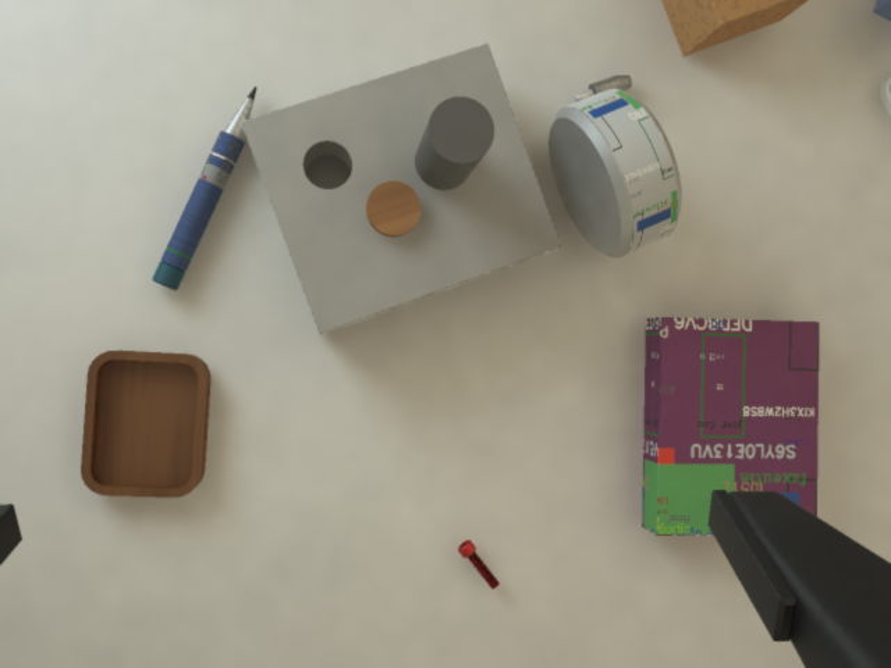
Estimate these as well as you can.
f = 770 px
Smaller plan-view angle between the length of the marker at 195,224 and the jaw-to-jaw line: 65 degrees
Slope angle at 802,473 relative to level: 0 degrees
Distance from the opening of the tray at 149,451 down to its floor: 8 millimetres
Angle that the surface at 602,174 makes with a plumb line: 1 degree
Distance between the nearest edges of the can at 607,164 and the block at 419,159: 22 millimetres
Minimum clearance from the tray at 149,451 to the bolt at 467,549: 147 millimetres
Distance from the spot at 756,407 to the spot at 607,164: 175 millimetres
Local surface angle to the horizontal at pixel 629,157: 2 degrees
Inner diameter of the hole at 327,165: 25 millimetres
